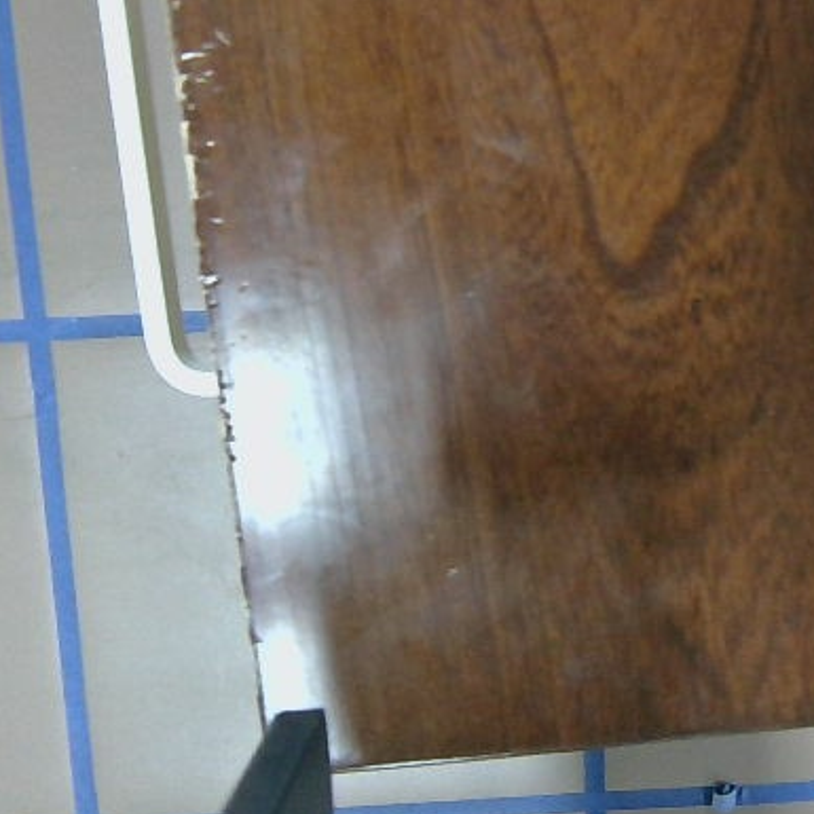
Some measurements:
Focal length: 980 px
Input: lateral delta fingertips to the pale handle seen at (x=125, y=138)
(in mm)
Output: 132 left
Input: How far ahead, along the approach direction, is the pale handle seen at (x=125, y=138) from the gripper fingers? (in mm) Digits only.
Output: 129
